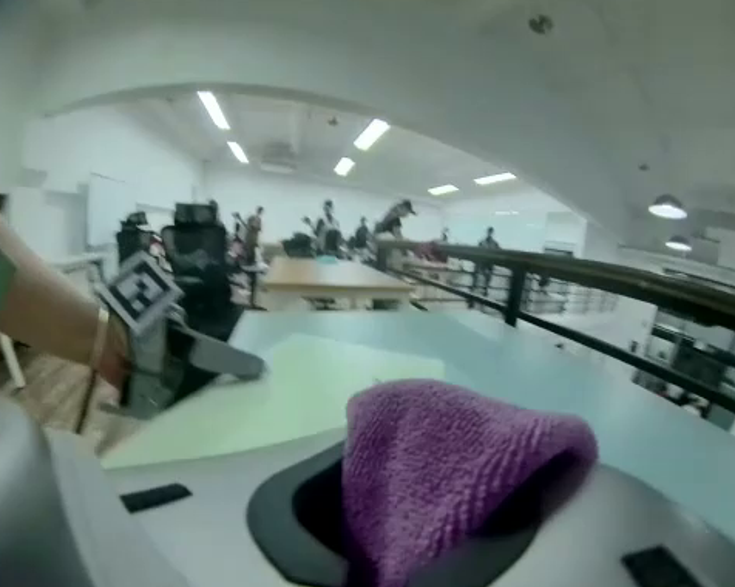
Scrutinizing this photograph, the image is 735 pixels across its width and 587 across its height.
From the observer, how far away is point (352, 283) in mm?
1257

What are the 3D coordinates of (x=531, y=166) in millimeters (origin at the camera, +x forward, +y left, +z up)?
(2596, -2264, 1851)

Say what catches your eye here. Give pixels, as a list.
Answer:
- cloth [443, 479]

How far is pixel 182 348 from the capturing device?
8.34 inches

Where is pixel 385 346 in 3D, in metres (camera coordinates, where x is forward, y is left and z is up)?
(0.505, -0.038, -0.118)

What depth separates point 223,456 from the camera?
0.512 ft

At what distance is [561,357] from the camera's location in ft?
1.54

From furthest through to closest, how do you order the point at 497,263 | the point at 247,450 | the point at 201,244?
1. the point at 201,244
2. the point at 497,263
3. the point at 247,450

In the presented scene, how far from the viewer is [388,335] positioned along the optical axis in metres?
0.57

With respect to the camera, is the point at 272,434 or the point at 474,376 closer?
the point at 272,434

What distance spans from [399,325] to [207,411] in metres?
0.52

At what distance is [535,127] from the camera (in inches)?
88.06

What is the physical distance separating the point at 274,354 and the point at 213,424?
147mm

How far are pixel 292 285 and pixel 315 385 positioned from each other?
91.1cm

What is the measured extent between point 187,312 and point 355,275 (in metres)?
1.14

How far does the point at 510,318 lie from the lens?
0.82m

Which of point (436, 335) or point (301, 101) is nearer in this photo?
point (436, 335)

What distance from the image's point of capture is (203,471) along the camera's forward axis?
0.14 meters
